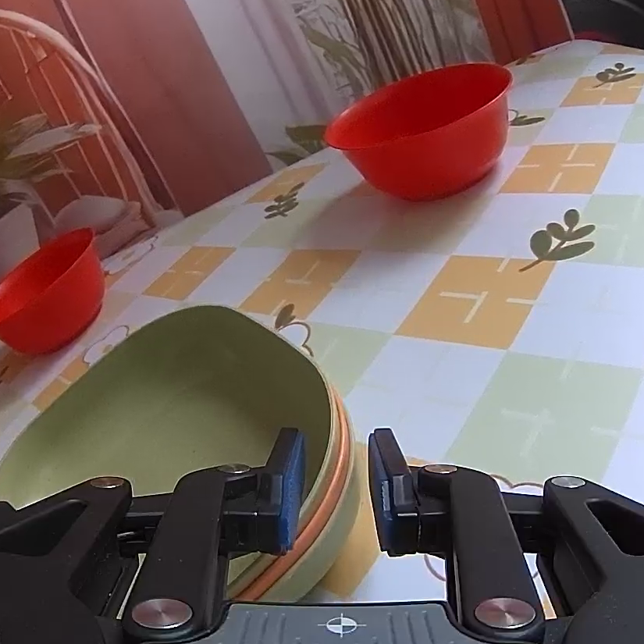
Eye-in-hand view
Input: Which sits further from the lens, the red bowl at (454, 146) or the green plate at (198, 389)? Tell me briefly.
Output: The red bowl is farther.
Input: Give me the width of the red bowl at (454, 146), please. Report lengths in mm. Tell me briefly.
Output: Something like 93 millimeters.
